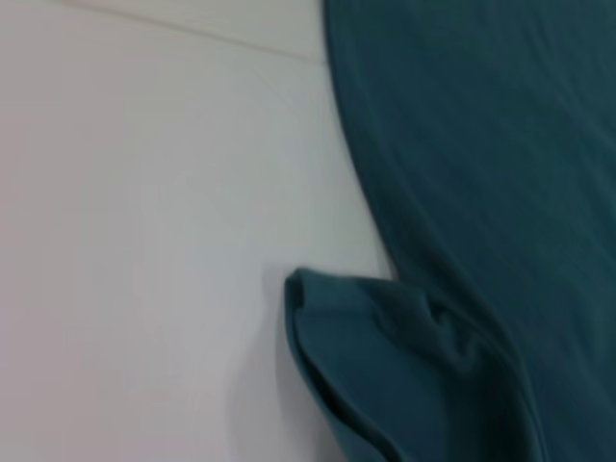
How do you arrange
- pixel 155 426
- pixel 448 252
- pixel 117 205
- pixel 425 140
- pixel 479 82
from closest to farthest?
pixel 155 426 → pixel 117 205 → pixel 448 252 → pixel 425 140 → pixel 479 82

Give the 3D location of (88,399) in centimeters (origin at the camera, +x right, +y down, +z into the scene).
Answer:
(-7.2, 5.6, 20.0)

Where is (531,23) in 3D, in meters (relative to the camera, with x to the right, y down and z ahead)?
(0.166, -0.153, 0.429)

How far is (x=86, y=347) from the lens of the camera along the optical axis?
8.21 inches

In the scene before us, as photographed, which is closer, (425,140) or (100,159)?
(100,159)

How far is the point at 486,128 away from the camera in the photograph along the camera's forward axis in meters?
0.35

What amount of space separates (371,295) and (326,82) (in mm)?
132

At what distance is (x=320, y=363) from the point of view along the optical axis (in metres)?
0.23

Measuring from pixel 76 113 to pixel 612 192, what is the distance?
0.996ft

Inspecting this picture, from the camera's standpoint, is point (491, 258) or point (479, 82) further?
point (479, 82)

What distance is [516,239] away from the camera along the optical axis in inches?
12.11

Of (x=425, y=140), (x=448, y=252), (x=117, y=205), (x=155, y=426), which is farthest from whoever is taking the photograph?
(x=425, y=140)

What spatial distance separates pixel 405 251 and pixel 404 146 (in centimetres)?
6.7

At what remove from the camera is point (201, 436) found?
0.677 feet

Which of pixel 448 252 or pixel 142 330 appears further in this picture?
pixel 448 252

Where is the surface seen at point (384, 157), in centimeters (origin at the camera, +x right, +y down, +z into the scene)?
(4.3, -4.1, 30.6)

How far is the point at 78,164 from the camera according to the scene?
246 millimetres

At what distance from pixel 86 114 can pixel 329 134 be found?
118mm

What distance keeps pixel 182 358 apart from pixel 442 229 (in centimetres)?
14.4

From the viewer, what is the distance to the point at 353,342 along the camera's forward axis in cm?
24.4

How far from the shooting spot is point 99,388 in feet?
0.67

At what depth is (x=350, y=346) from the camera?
242mm

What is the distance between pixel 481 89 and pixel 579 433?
0.21m
